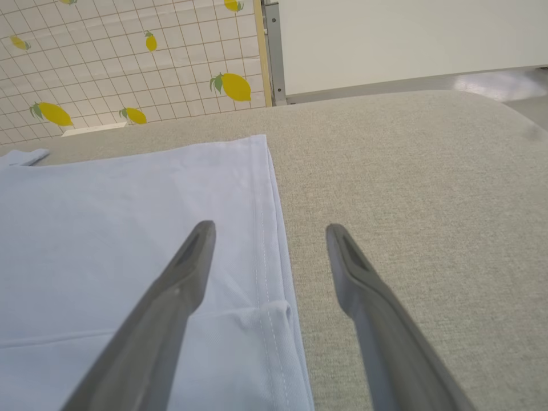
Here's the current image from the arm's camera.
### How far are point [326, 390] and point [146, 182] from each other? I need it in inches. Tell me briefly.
About 9.3in, straight-line.

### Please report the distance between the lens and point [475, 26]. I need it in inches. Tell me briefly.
About 36.0in from the camera.

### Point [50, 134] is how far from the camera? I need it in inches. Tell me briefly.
Maybe 35.5in.

